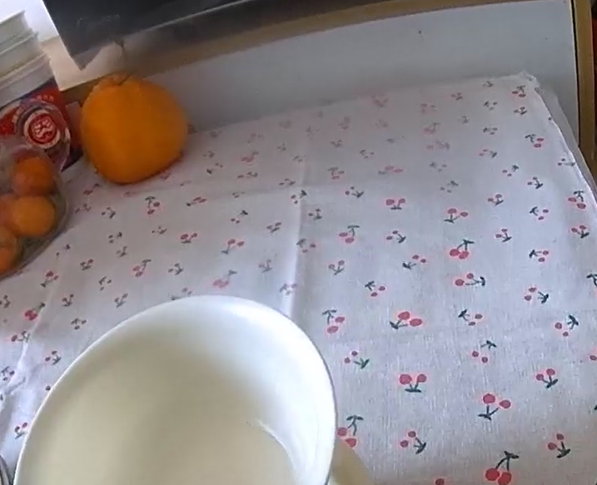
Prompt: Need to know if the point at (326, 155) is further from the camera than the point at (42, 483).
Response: Yes

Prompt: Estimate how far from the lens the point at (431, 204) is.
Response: 0.419 meters from the camera.

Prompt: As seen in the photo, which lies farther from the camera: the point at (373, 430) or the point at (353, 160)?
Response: The point at (353, 160) is further.

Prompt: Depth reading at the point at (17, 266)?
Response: That's 0.494 meters.

